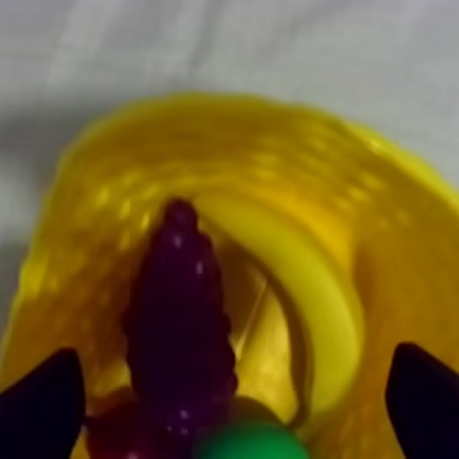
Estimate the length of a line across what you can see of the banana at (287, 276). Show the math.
Real size ~ 12.6 cm
Endpoints: (253, 200), (344, 399)
Size in the image = sqrt((344 - 253)**2 + (399 - 200)**2) = 219 px
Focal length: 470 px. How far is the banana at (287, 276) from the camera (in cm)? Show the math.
Depth = focal length * real size / size in the image = 470 * 12.6 / 219 = 27.0 cm
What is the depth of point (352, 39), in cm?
29.5
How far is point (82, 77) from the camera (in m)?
0.304
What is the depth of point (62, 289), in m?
0.221
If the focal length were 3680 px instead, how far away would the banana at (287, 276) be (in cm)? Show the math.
Depth = focal length * real size / size in the image = 3680 * 12.6 / 219 = 211.7 cm
